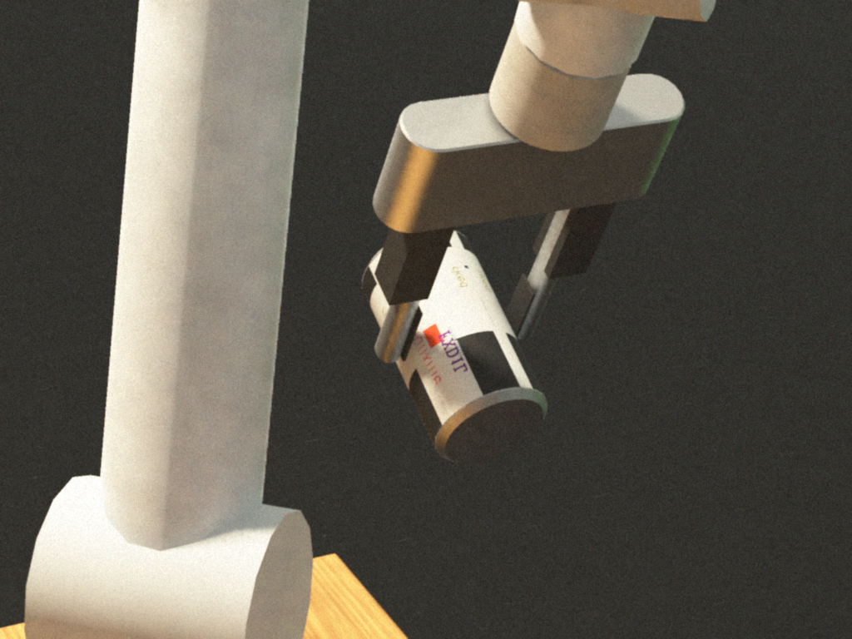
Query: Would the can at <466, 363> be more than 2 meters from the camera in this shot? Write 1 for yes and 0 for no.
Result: 0
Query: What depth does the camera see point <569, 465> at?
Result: 2.71 meters from the camera.
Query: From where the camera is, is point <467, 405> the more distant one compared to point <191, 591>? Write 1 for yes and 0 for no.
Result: 1
